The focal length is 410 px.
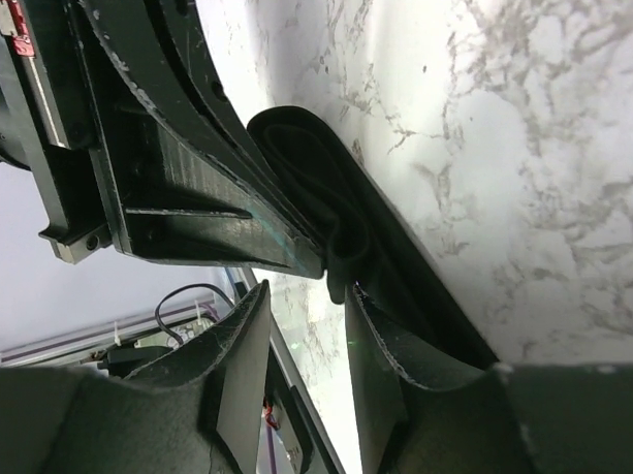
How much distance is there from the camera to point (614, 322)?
8.0 centimetres

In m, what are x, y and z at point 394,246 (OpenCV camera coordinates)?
(0.028, 0.003, 0.142)

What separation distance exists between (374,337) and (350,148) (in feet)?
0.295

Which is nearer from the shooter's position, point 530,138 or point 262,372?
point 530,138

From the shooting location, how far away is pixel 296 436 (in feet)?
1.103

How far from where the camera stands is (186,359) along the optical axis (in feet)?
0.265

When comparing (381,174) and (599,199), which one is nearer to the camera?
(599,199)

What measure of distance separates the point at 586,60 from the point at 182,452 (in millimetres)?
95

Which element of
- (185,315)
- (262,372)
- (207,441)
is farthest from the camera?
(185,315)

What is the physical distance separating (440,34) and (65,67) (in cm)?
11.2

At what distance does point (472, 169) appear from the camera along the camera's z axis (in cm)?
10.5

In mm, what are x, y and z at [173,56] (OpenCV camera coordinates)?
(-51, -64, 142)

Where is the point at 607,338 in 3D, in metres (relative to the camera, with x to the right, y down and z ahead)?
(0.059, 0.021, 0.082)

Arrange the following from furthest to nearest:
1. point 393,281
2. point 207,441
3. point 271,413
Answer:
point 271,413 → point 393,281 → point 207,441

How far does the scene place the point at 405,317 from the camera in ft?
0.458

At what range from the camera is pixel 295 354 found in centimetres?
32.1

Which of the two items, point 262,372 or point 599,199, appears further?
point 262,372

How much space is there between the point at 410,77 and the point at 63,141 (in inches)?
4.47

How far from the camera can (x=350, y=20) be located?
14.0 centimetres

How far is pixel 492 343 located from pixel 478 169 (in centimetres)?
4.9

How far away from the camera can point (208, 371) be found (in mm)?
73

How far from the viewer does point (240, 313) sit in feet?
0.365
